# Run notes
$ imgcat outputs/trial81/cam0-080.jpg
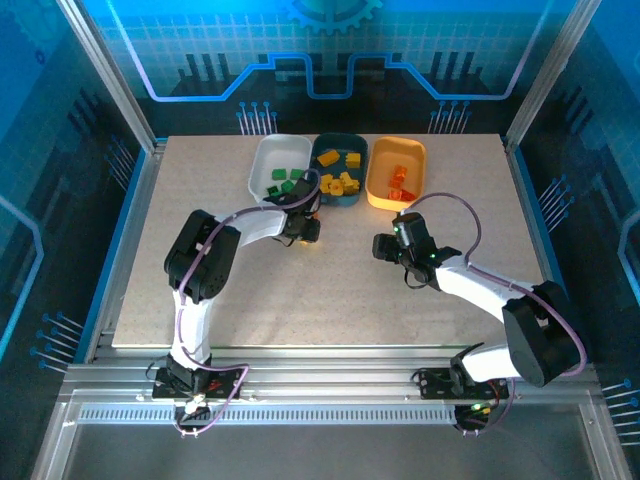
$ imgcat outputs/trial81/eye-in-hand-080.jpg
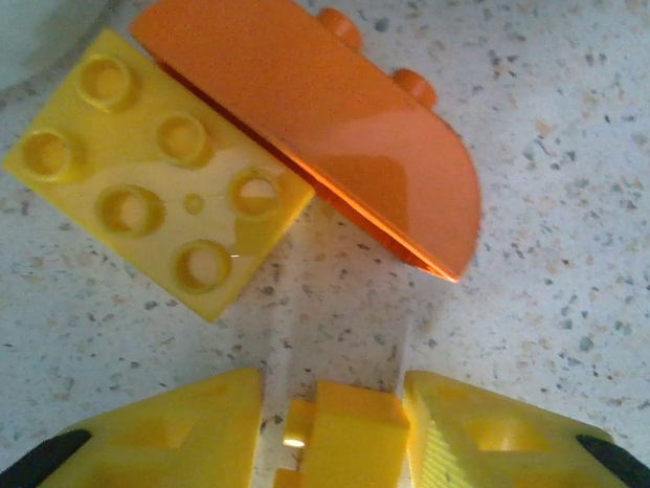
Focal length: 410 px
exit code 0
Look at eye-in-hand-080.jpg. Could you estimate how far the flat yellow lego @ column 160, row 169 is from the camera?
2.8 inches
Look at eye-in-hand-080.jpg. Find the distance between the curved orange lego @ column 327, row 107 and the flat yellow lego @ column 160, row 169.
1.3 inches
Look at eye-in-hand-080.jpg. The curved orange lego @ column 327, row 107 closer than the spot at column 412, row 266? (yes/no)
Yes
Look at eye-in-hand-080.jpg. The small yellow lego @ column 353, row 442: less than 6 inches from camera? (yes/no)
Yes
